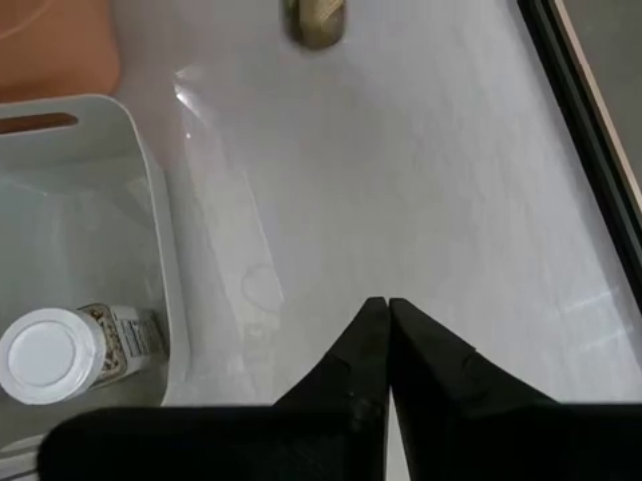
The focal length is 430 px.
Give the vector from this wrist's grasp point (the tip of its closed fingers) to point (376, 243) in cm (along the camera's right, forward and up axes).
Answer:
(2.7, 23.5, 1.6)

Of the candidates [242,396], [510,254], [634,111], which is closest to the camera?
[242,396]

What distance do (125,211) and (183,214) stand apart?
0.138 feet

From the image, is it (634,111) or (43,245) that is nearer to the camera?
(43,245)

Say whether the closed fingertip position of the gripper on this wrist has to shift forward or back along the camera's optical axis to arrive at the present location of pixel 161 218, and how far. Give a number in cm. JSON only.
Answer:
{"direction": "forward", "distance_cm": 18.2}

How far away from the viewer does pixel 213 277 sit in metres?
0.331

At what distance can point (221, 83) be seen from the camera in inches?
14.13

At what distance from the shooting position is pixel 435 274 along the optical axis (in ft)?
1.122

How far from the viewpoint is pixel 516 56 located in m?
0.381

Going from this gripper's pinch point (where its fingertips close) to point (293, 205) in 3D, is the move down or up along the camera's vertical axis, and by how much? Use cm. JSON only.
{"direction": "up", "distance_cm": 4.7}

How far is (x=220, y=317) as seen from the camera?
326mm

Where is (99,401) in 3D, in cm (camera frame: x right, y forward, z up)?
(-15.3, 30.9, -11.2)

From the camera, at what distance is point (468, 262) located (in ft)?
1.133

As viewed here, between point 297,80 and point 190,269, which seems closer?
point 190,269

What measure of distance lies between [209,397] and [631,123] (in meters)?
1.510

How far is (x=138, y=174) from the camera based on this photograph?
338 millimetres

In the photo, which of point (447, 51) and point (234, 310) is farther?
point (447, 51)

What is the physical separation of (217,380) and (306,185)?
16.1 cm

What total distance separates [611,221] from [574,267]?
0.177 ft

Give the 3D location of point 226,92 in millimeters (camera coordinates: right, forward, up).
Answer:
(-76, 358, 120)

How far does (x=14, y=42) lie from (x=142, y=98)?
0.119 m

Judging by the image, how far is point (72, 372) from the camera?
0.688ft

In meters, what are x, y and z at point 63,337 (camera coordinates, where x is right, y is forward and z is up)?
(-0.121, 0.210, -0.046)

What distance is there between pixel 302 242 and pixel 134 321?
0.130 metres

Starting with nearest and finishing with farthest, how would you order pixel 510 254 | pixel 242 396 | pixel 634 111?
pixel 242 396, pixel 510 254, pixel 634 111

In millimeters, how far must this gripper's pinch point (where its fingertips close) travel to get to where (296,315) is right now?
228

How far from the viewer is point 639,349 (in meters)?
0.341
